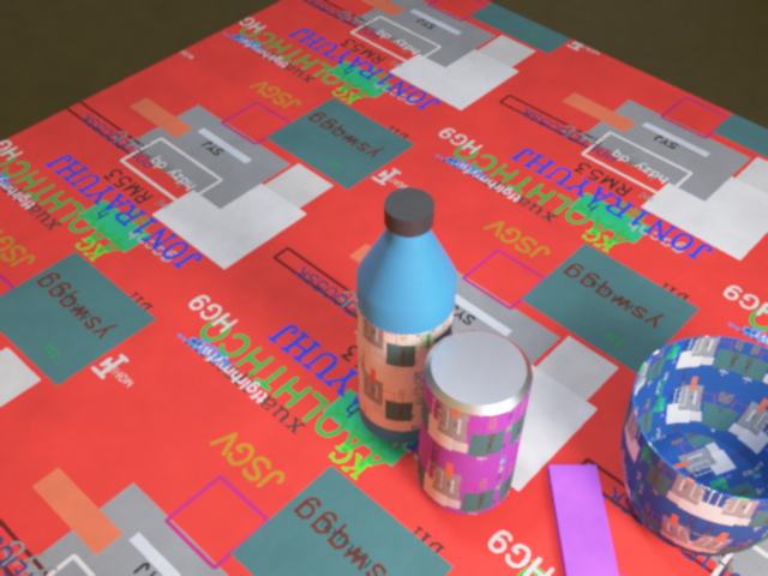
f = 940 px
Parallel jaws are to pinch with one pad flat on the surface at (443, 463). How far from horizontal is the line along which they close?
0 deg
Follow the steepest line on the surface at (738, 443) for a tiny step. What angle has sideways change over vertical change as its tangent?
21 deg
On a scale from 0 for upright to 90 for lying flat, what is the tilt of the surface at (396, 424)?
0 deg
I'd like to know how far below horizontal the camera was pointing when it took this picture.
47 deg
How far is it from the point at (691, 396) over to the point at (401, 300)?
0.233 meters
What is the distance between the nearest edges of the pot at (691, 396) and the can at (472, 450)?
0.064 meters
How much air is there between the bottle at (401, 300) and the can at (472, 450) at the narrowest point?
0.008 meters
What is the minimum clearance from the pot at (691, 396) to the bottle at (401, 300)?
0.121 meters
